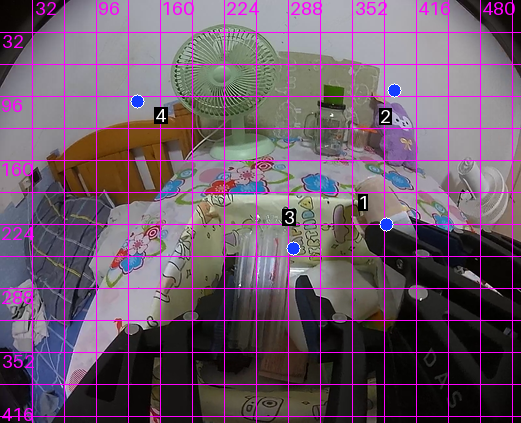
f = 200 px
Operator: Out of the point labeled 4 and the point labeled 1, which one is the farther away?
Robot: the point labeled 4
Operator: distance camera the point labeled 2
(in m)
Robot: 0.423 metres
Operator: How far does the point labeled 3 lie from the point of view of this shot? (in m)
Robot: 0.190 metres
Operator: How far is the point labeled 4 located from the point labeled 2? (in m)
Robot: 0.855 metres
